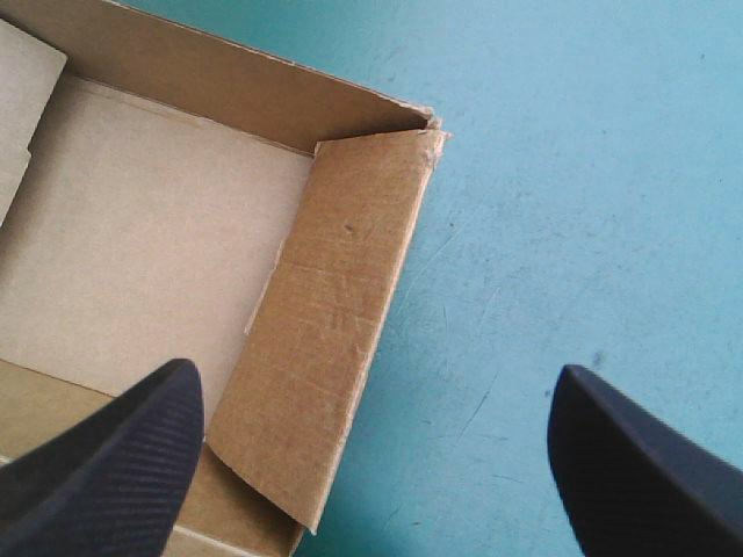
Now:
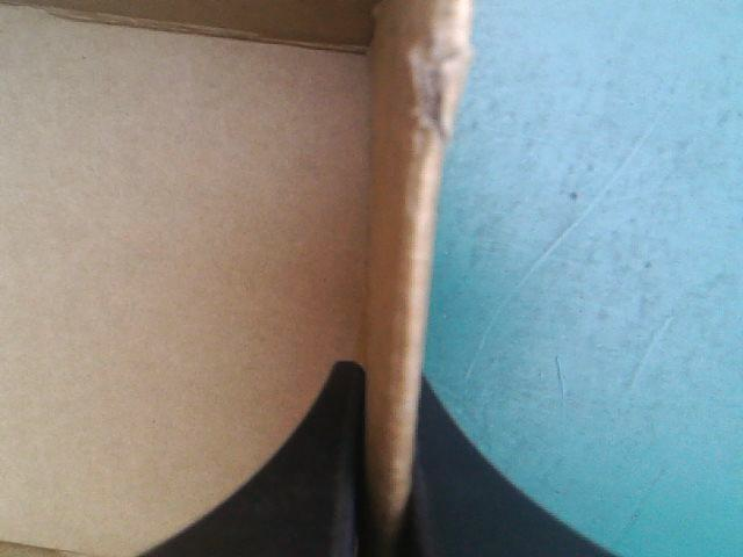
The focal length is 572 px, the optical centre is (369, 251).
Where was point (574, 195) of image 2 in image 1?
[452, 224]
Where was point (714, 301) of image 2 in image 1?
[520, 280]
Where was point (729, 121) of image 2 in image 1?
[521, 196]
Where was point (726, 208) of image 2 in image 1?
[522, 235]
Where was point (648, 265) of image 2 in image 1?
[487, 260]
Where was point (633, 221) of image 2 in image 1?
[479, 238]
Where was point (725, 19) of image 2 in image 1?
[517, 152]
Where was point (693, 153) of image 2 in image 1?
[506, 209]
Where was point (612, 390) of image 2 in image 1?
[471, 324]
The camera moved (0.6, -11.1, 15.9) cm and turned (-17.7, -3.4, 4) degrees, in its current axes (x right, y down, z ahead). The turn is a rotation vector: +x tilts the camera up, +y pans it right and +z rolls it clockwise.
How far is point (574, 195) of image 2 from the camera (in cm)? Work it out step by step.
Same point in image 1: (452, 224)
Lens distortion: small
Corrected for the turn = (452, 224) rotated by (17.7, 3.4, -4) degrees = (485, 29)
Parallax in y = 29 - 195 = -166 px
Pixels from centre = 29 - 251 = -222 px
Depth = (focal length * move down - pixels from centre * move ahead) / parallax = (572 * (-11.1) - (-222) * 15.9) / (-166) = (-6349.2 - (-3529.8)) / (-166) = -2819.4 / (-166) = 17.0 cm
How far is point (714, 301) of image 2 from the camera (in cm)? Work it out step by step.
Same point in image 1: (520, 280)
Lens distortion: small
Corrected for the turn = (520, 280) rotated by (17.7, 3.4, -4) degrees = (559, 86)
Parallax in y = 86 - 301 = -215 px
Pixels from centre = 86 - 251 = -165 px
Depth = (focal length * move down - pixels from centre * move ahead) / parallax = (572 * (-11.1) - (-165) * 15.9) / (-215) = (-6349.2 - (-2623.5)) / (-215) = -3725.7 / (-215) = 17.3 cm
